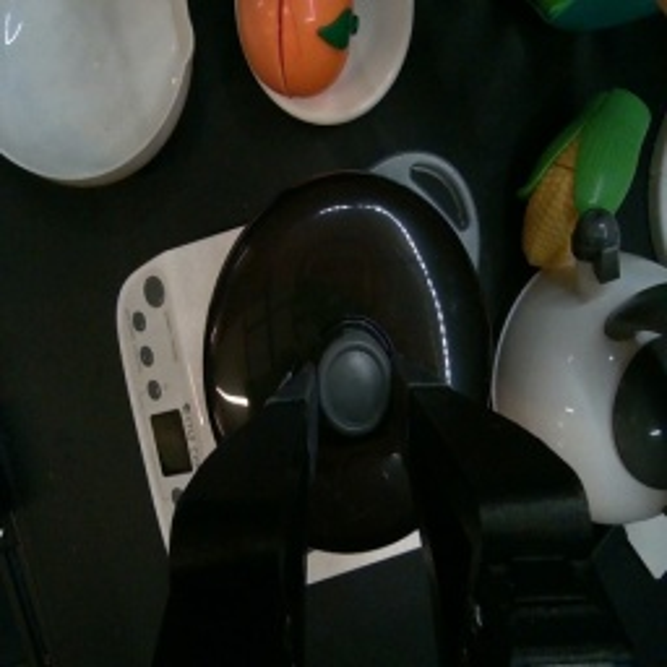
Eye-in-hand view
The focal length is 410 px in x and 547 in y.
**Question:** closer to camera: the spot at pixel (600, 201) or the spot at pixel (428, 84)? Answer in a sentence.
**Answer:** When the spot at pixel (600, 201) and the spot at pixel (428, 84) are compared by distance to the camera, the closer is the spot at pixel (600, 201).

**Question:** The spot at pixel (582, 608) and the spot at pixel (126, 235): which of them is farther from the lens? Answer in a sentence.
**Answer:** Between the spot at pixel (582, 608) and the spot at pixel (126, 235), the greater distance from the camera belongs to the spot at pixel (126, 235).

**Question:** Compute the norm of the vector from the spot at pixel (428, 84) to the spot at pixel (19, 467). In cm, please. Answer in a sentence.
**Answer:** The Euclidean distance from the spot at pixel (428, 84) to the spot at pixel (19, 467) measures 29 cm.

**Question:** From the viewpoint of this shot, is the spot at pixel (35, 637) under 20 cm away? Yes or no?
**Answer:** No

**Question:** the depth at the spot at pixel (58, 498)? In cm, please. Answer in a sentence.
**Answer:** The spot at pixel (58, 498) has a depth from the camera of 24 cm.

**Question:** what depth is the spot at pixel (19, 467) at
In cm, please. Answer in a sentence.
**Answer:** Seen from the camera, the spot at pixel (19, 467) lies at a depth of 23 cm.

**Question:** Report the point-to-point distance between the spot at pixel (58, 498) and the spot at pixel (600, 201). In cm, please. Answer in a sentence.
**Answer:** distance from the spot at pixel (58, 498) to the spot at pixel (600, 201) is roughly 32 cm

